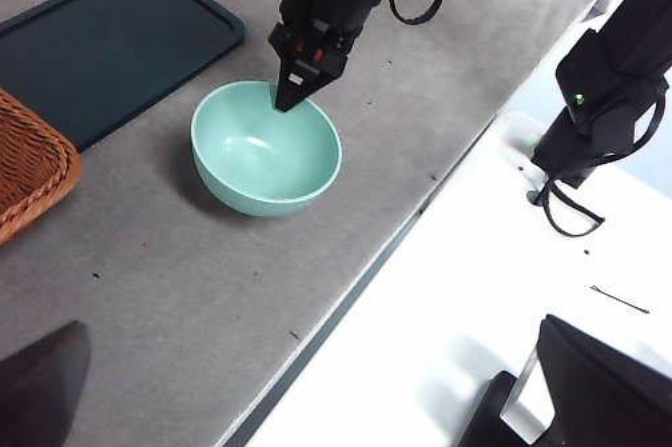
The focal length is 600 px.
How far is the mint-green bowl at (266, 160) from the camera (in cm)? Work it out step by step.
Physical size: about 12.5 cm
Edges: (193, 148), (341, 148)
Size in pixels = 341 - 193 = 148 px
Distance from the camera = focal length * physical size / size in pixels = 600 * 12.5 / 148 = 50.7 cm
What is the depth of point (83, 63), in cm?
57.8
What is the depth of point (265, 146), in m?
0.552
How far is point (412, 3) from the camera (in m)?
0.750
